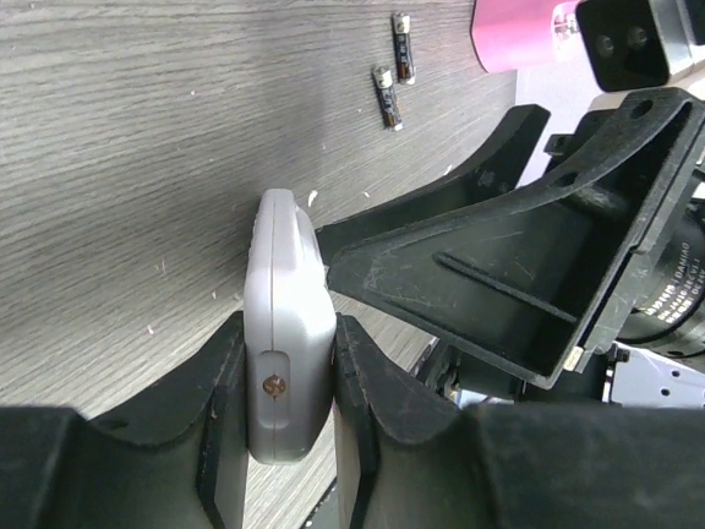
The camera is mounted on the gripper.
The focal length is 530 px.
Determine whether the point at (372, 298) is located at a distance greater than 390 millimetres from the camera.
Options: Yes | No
No
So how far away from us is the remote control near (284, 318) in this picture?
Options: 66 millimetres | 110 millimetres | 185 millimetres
110 millimetres
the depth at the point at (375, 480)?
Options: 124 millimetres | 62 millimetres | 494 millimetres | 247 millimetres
62 millimetres
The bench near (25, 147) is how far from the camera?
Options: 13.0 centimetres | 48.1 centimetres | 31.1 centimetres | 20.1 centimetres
13.0 centimetres
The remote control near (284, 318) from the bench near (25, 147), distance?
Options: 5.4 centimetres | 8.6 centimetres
8.6 centimetres
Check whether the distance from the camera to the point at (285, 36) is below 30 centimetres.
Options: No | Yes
Yes
